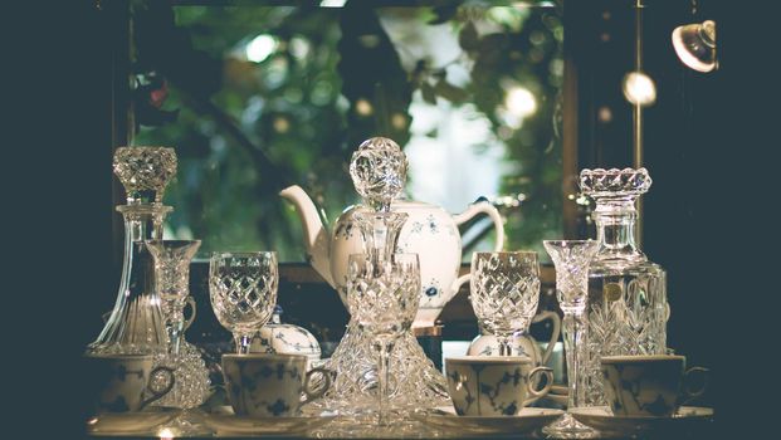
Question: How far off is the decanter stopper seen at [379, 172] from whoever took this picture?
A. 222 cm
B. 347 cm
C. 540 cm
Answer: A. 222 cm

Question: I'm trying to tell which is farther from the camera, the porcelain teacup seen at [494, 384] or the white porcelain teapot seen at [413, 238].
A. the white porcelain teapot
B. the porcelain teacup
Answer: A. the white porcelain teapot

Question: distance camera point [567, 161]
A. 305 cm
B. 140 cm
C. 29 cm
D. 64 cm
Answer: A. 305 cm

Question: Looking at this photo, what's the depth of the tall crystal decanter seen at [356, 341]?
A. 400 cm
B. 120 cm
C. 219 cm
Answer: C. 219 cm

